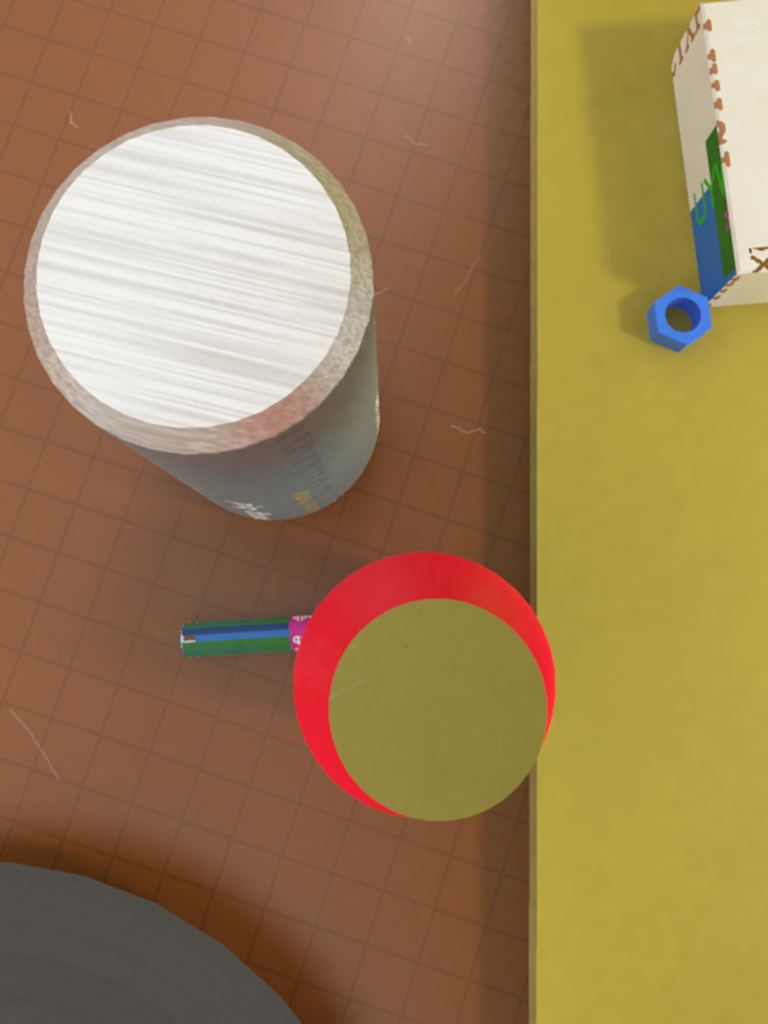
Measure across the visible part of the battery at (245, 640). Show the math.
Physical size: about 1.0 cm
Edge pixels: (244, 619), (246, 653)
Size in the image = sqrt((246 - 244)^2 + (653 - 619)^2) = 34 px
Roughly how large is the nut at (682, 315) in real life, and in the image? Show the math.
Physical size: about 2.0 cm
Edge pixels: (650, 339), (707, 298)
Size in the image = sqrt((707 - 650)^2 + (339 - 298)^2) = 70 px
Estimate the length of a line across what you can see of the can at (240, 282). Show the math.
Physical size: about 6.5 cm
Edge pixels: (132, 448), (320, 162)
Size in the image = sqrt((320 - 132)^2 + (448 - 162)^2) = 342 px
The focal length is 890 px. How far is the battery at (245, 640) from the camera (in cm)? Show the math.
Distance = focal length * physical size / size in the image = 890 * 1.0 / 34 = 26.2 cm
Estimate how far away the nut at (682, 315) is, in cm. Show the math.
Distance = focal length * physical size / size in the image = 890 * 2.0 / 70 = 25.4 cm
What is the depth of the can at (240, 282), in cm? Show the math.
Distance = focal length * physical size / size in the image = 890 * 6.5 / 342 = 16.9 cm
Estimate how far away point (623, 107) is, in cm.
28.3
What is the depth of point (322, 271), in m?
0.16
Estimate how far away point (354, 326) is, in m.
0.17
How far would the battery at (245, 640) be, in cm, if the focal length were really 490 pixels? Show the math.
Distance = focal length * physical size / size in the image = 490 * 1.0 / 34 = 14.4 cm
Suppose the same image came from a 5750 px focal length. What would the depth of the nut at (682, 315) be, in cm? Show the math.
Distance = focal length * physical size / size in the image = 5750 * 2.0 / 70 = 164.3 cm
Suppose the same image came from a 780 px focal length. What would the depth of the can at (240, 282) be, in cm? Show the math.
Distance = focal length * physical size / size in the image = 780 * 6.5 / 342 = 14.8 cm
